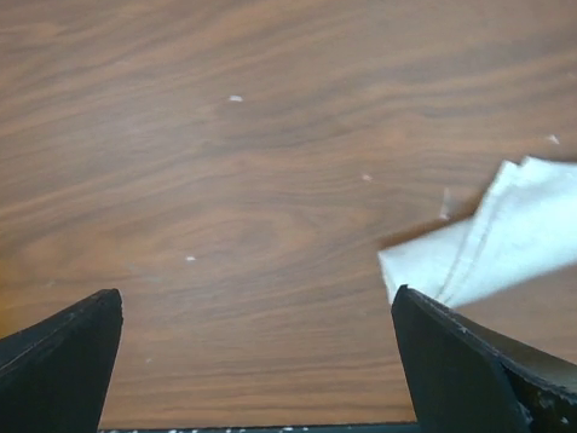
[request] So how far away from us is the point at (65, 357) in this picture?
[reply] 4.0 inches
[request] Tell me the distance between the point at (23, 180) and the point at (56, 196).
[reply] 1.5 inches
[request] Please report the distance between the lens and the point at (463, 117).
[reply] 13.8 inches
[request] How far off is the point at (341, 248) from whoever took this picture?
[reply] 15.0 inches
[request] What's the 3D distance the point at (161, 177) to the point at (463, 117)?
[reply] 9.6 inches
